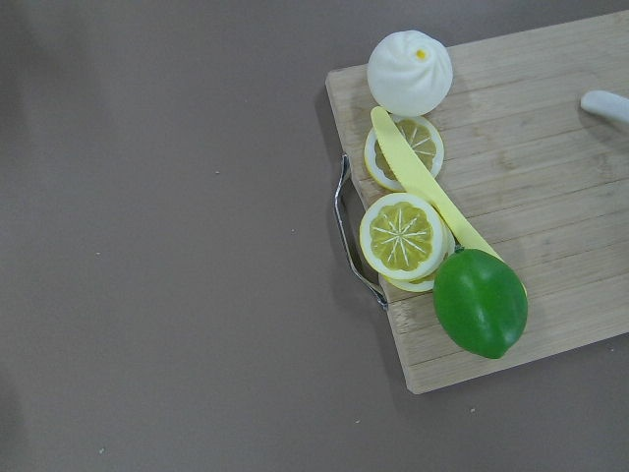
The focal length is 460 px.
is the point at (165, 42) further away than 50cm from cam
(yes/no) no
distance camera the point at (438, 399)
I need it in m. It's 0.334m away.
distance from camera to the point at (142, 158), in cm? It's 34.0cm away.
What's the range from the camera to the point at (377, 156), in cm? 33.2cm, roughly.
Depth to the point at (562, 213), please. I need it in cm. 34.2cm, roughly.
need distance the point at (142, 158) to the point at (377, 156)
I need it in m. Looks like 0.174m.
